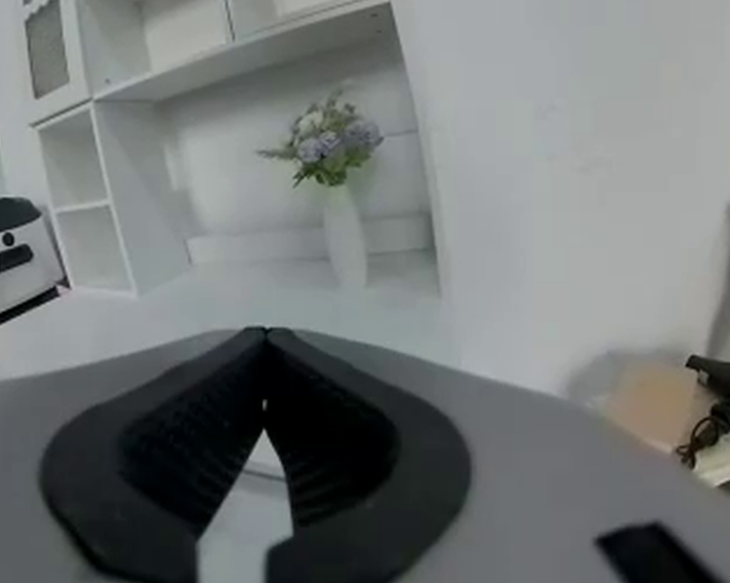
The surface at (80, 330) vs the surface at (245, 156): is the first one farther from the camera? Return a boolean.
false

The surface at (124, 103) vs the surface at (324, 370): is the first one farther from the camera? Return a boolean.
true

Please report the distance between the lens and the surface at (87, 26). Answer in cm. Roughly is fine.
48

